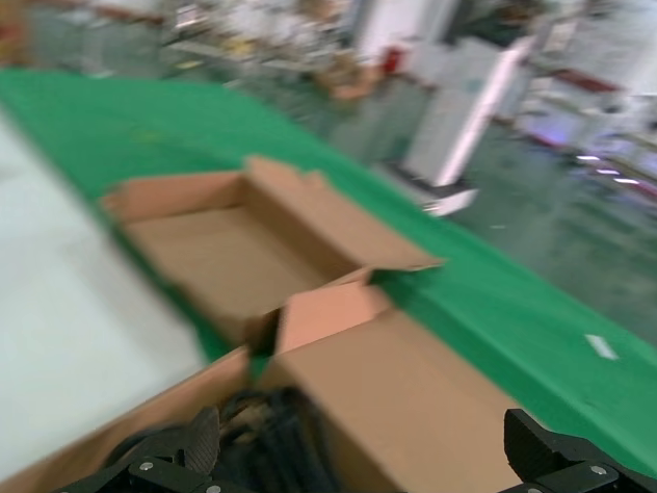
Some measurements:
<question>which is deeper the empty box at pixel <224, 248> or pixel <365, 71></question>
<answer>Pixel <365, 71>.</answer>
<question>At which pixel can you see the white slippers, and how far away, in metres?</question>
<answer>Not in frame.</answer>
